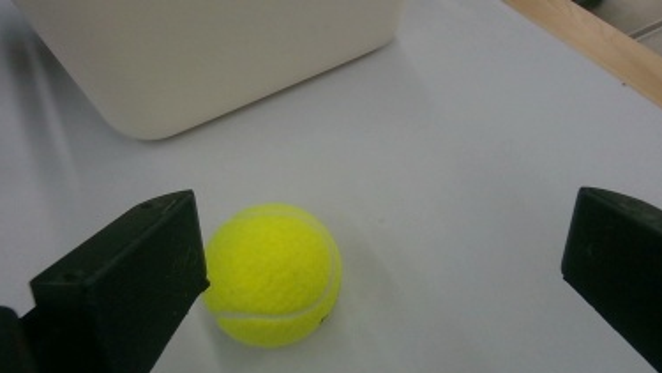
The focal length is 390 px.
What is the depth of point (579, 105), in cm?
30.0
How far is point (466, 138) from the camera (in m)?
0.28
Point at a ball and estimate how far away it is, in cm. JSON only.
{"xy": [274, 273], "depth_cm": 15.6}
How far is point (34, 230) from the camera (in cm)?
23.2
